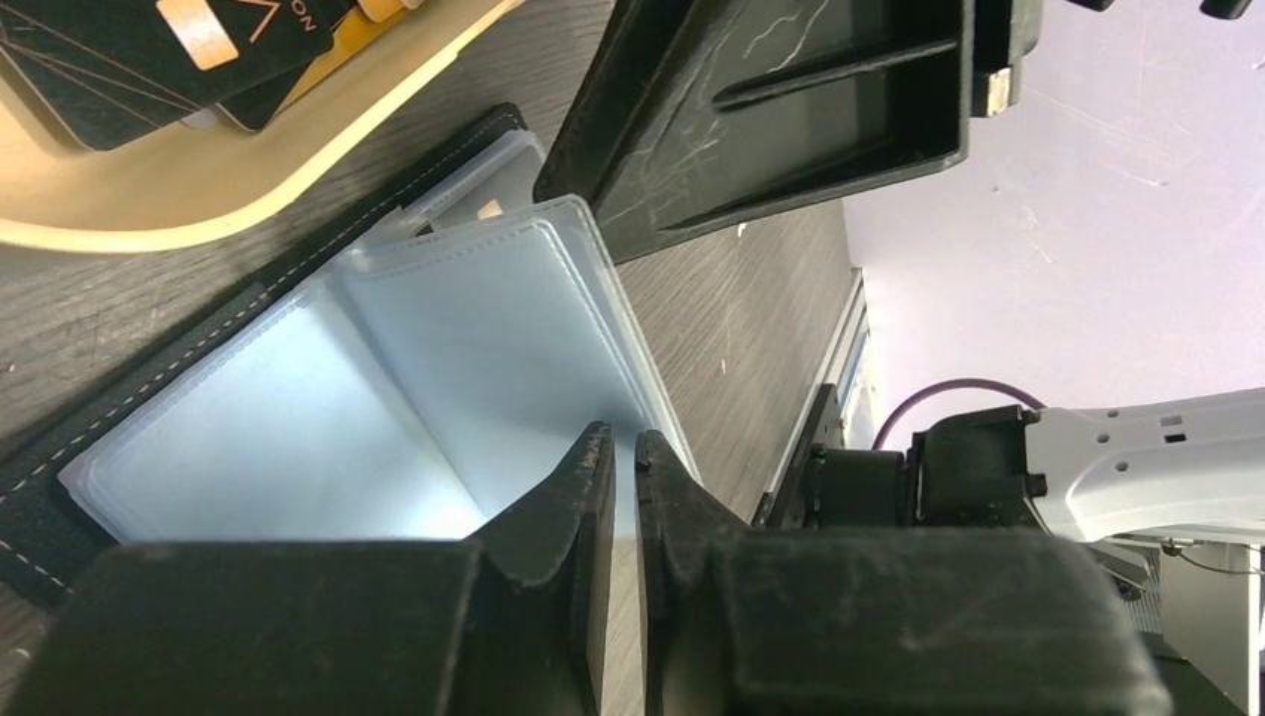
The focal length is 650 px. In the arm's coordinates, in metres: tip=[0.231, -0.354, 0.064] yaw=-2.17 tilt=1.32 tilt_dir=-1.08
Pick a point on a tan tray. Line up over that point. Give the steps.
Tan tray: pixel (169, 193)
Going straight down, the gripper lands at: (482, 442)
Gap right in the picture ≈ -0.087 m
Gap up in the picture ≈ 0.032 m
Picture right, in the arm's axes = (cos(yaw), sin(yaw)) = (cos(-2.17), sin(-2.17)) = (-0.564, -0.826)
Picture up, in the arm's axes = (-sin(yaw), cos(yaw)) = (0.826, -0.564)
Move = gap right × picture right + gap up × picture up = -0.087 × (-0.564, -0.826) + 0.032 × (0.826, -0.564) = (0.075, 0.054) m
New position = tip + move = (0.231, -0.354) + (0.075, 0.054) = (0.306, -0.300) m
Distance to move = √(0.075² + 0.054²) = 0.092 m
Lined up before moving (within 0.02 m)? 0.092 ≥ 0.02, so no
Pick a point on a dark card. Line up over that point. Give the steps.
Dark card: pixel (129, 63)
Going straight down, the gripper lands at: (482, 442)
Gap right in the picture ≈ -0.090 m
Gap up in the picture ≈ 0.055 m
Picture right, in the arm's axes = (cos(yaw), sin(yaw)) = (cos(-2.17), sin(-2.17)) = (-0.564, -0.826)
Picture up, in the arm's axes = (-sin(yaw), cos(yaw)) = (0.826, -0.564)
Move = gap right × picture right + gap up × picture up = -0.090 × (-0.564, -0.826) + 0.055 × (0.826, -0.564) = (0.096, 0.043) m
New position = tip + move = (0.231, -0.354) + (0.096, 0.043) = (0.327, -0.311) m
Distance to move = √(0.096² + 0.043²) = 0.105 m
Lined up before moving (within 0.02 m)? 0.105 ≥ 0.02, so no
